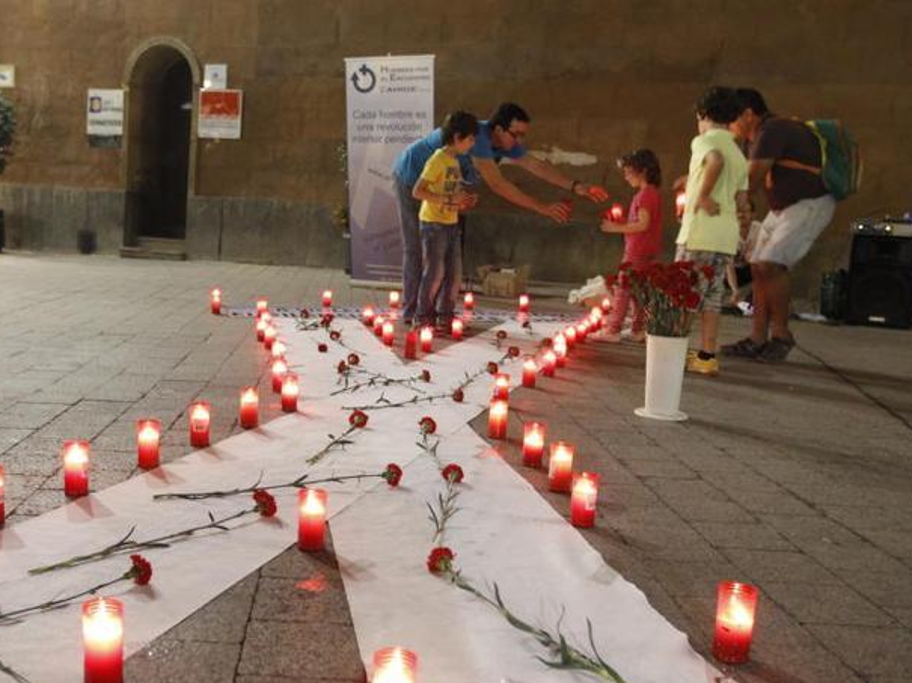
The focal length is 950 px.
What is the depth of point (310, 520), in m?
2.73
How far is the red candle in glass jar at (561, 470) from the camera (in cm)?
345.9
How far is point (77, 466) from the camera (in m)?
3.13
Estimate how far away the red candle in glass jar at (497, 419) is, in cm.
420.7
